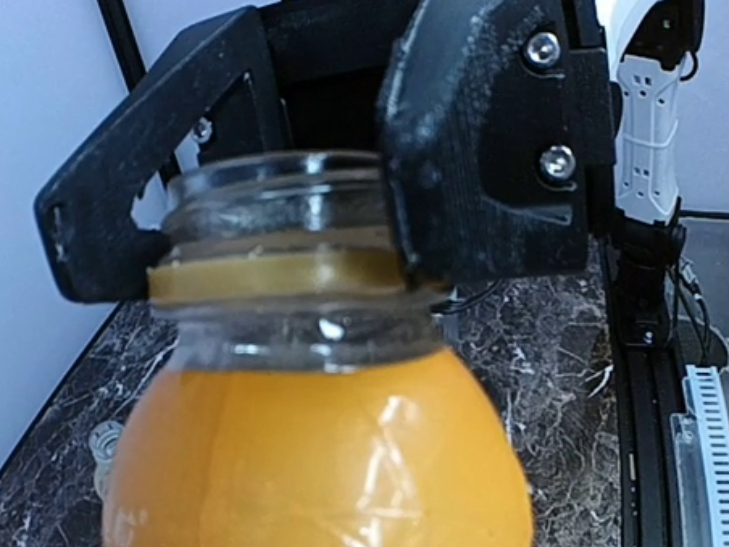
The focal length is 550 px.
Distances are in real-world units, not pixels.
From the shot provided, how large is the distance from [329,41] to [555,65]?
50 mm

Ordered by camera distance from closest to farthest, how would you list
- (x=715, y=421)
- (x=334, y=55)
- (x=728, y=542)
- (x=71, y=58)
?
(x=334, y=55), (x=728, y=542), (x=715, y=421), (x=71, y=58)

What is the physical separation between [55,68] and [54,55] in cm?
2.1

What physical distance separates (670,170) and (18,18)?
2.723 ft

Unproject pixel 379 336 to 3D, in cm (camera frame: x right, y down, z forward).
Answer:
(0.2, 0.7, 6.2)

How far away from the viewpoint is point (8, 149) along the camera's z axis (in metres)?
0.624

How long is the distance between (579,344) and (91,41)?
0.839 m

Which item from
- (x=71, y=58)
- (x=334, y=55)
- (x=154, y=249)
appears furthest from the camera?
(x=71, y=58)

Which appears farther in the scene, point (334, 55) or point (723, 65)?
point (723, 65)

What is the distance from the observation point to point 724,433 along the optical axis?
1.548 feet

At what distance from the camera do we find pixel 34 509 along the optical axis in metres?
0.517

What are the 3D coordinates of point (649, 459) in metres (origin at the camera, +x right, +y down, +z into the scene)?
(0.282, 0.174, 0.471)

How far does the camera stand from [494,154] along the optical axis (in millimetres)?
99

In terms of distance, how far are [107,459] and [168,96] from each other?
60.2 centimetres

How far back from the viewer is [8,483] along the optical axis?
0.551 meters

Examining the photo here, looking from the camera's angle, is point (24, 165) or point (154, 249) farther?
point (24, 165)

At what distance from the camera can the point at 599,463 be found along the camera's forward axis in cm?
48.1

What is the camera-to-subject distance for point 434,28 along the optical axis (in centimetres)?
6.5

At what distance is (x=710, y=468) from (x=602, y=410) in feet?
0.434

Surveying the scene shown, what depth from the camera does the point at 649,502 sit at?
435mm

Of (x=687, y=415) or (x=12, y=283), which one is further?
(x=12, y=283)

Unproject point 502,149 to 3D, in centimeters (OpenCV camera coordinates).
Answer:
(2.6, -2.3, 9.9)

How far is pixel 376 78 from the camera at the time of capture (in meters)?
0.125
